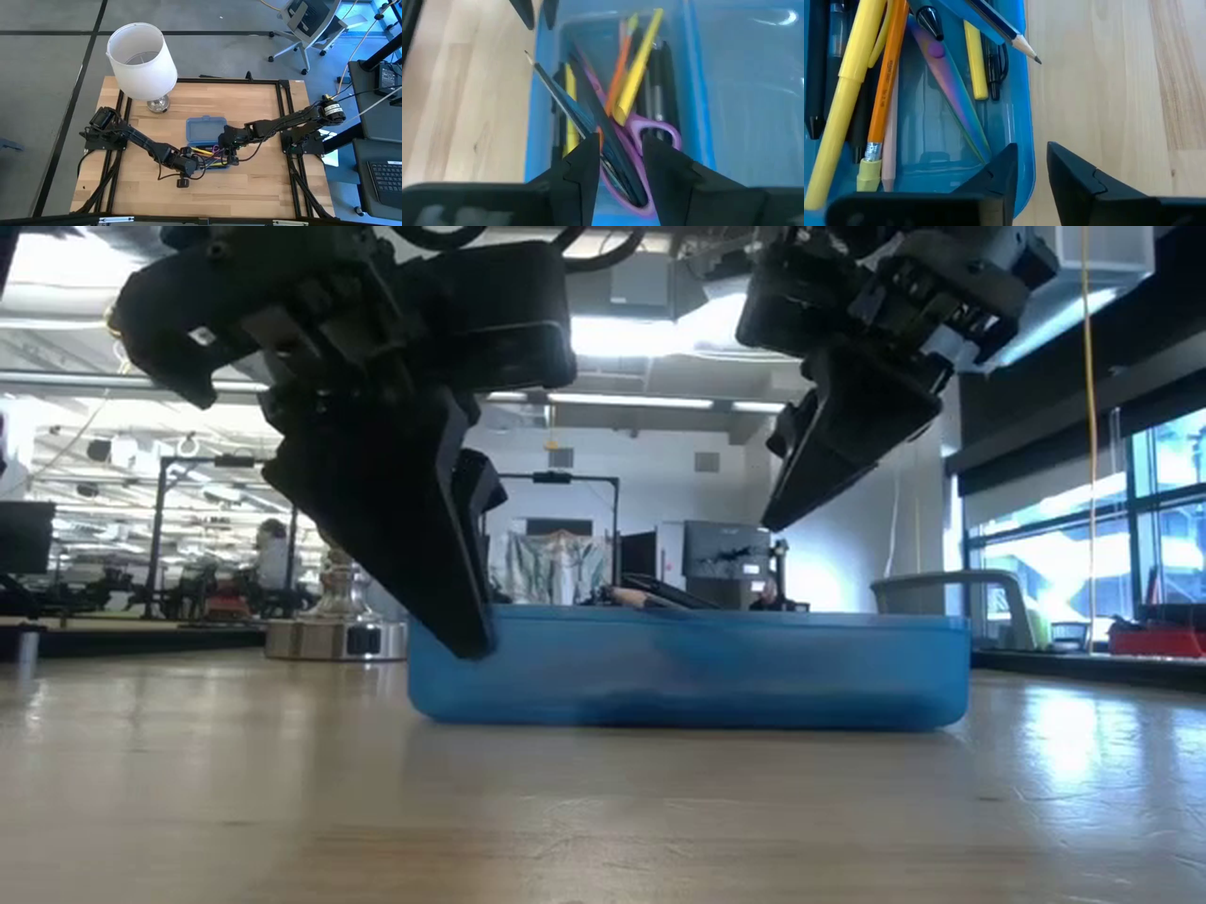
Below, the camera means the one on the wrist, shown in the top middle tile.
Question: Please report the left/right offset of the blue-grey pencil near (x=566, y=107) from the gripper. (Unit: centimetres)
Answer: left by 4.0 centimetres

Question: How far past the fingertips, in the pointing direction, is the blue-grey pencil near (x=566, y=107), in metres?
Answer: 0.062 metres

